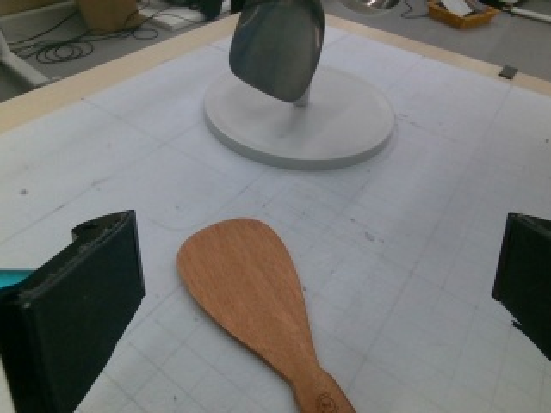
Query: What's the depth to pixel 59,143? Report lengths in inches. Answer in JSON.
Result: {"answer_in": 13.9}
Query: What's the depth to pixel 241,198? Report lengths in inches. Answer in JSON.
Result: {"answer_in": 12.5}
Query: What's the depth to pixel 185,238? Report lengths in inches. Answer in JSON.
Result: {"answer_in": 11.2}
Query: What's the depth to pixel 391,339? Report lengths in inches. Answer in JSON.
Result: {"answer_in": 9.3}
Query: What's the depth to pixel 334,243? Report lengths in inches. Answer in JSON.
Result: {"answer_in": 11.4}
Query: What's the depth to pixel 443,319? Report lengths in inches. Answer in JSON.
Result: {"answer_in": 9.8}
